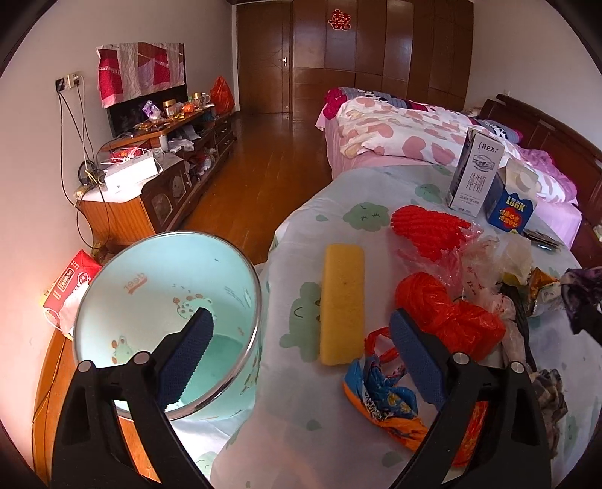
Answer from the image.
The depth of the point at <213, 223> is 48.5 inches.
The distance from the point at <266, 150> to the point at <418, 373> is 89.0 inches.
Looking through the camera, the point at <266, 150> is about 81.6 inches away.
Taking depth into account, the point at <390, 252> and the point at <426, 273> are 2.4 inches apart.
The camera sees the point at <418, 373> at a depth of 2.9 inches.
